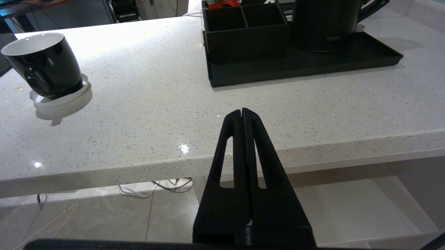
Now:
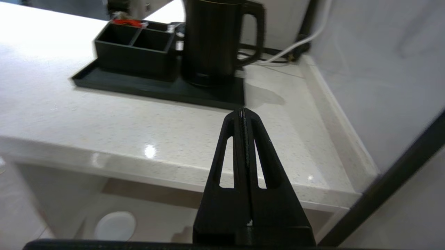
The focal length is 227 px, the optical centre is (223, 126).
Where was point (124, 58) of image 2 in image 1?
[245, 43]
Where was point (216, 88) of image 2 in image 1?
[349, 49]
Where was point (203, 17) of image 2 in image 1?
out of view
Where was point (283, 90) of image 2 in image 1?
[404, 33]
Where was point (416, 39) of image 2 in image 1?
out of view
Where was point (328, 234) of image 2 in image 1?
out of view
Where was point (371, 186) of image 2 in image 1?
out of view
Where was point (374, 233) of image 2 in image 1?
out of view
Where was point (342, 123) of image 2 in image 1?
out of view
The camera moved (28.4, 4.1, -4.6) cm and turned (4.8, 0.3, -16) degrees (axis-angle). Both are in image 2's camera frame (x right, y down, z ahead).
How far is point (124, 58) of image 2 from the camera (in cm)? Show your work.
In image 1: (245, 43)
Lens distortion: small
Without the rotation = (245, 43) rotated by (-4.8, -0.3, 16) degrees = (262, 73)
Disparity in x = 262 - 124 = 138 px
Pixels from centre = 262 - 223 = 39 px
Depth = (focal length · move right - pixels from centre · move ahead) / disparity = (227 · 28.4 - 39 · (-4.6)) / 138 = (6446.8 - (-179.4)) / 138 = 6626.2 / 138 = 48.0 cm
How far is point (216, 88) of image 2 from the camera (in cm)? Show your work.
In image 1: (349, 49)
Lens distortion: small
Without the rotation = (349, 49) rotated by (-4.8, -0.3, 16) degrees = (359, 106)
Disparity in x = 359 - 216 = 143 px
Pixels from centre = 359 - 223 = 136 px
Depth = (focal length · move right - pixels from centre · move ahead) / disparity = (227 · 28.4 - 136 · (-4.6)) / 143 = (6446.8 - (-625.6)) / 143 = 7072.4 / 143 = 49.5 cm
